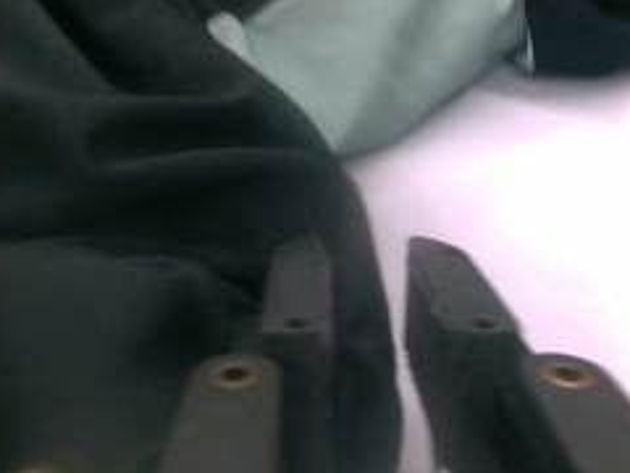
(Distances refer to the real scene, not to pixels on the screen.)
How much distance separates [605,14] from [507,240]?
3.91 inches

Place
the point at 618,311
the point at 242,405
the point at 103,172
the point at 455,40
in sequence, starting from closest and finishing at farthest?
the point at 242,405
the point at 103,172
the point at 618,311
the point at 455,40

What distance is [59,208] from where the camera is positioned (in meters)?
0.105

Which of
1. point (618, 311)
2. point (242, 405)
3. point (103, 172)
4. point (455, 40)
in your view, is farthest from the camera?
point (455, 40)

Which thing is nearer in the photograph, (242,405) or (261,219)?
(242,405)

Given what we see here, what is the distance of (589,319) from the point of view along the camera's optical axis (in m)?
0.147

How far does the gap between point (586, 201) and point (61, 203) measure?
0.147 m

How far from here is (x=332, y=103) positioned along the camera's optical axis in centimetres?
17.3

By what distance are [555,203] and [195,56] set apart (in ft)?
0.373

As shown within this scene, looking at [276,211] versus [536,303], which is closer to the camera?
[276,211]

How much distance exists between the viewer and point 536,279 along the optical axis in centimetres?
15.5

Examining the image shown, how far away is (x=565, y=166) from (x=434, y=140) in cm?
4.3

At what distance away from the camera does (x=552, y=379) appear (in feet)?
0.216

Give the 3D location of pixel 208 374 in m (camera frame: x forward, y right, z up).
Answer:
(0.067, -0.013, -0.016)

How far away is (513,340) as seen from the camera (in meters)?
0.073

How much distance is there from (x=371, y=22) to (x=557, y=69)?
79 millimetres

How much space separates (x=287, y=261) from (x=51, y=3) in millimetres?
90

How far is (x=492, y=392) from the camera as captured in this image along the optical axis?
0.073 meters

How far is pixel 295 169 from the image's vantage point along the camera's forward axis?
11.1 centimetres

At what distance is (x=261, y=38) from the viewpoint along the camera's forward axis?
0.568 feet

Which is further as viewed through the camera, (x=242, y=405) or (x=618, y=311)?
(x=618, y=311)

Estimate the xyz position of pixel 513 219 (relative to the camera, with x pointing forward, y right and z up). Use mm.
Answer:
(169, 59, 5)

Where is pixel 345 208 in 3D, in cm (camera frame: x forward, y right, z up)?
(11.6, 0.6, 0.6)
